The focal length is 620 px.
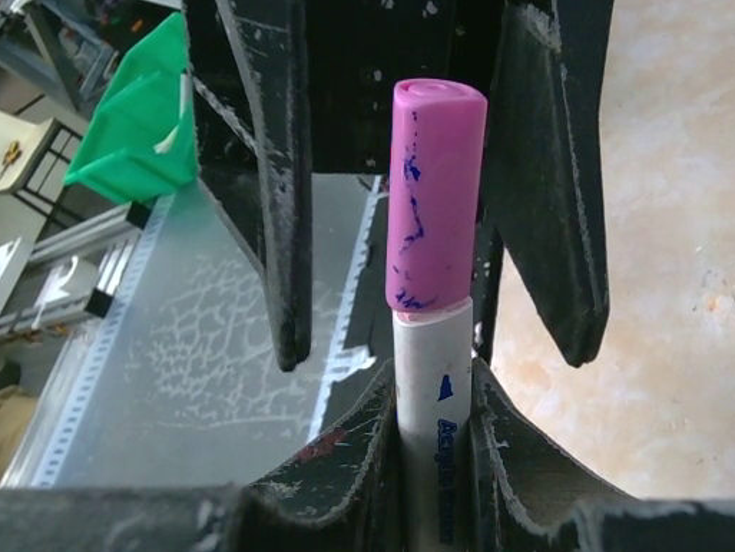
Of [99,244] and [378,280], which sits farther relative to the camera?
[99,244]

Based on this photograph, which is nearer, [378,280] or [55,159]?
[378,280]

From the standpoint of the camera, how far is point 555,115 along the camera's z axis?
107 mm

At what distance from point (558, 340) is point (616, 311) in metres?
0.234

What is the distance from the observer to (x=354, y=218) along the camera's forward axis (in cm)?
51.3

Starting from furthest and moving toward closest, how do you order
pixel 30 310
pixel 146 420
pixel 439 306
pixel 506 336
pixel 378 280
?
pixel 30 310 > pixel 146 420 > pixel 378 280 > pixel 506 336 > pixel 439 306

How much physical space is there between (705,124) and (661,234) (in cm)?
7.4

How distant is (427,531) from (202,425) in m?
0.434

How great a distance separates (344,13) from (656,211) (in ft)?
0.820

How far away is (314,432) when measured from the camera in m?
0.424

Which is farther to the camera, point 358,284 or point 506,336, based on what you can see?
point 358,284

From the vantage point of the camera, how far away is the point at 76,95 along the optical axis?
3.645 m

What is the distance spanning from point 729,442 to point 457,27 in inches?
8.50

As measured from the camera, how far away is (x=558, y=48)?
110 millimetres

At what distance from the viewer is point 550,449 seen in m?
0.090

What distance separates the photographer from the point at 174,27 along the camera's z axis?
2.832 feet

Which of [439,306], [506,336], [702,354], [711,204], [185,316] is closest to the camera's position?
[439,306]

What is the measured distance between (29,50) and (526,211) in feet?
12.682

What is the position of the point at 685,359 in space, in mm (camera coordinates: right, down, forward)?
(154, 40, 281)

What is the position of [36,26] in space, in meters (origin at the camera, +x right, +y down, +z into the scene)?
(-1.524, -1.160, 3.136)

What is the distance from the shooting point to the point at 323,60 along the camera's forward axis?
0.152 m

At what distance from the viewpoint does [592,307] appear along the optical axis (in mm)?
97

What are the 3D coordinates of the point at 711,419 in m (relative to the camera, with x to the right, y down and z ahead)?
(0.156, 0.065, 0.260)
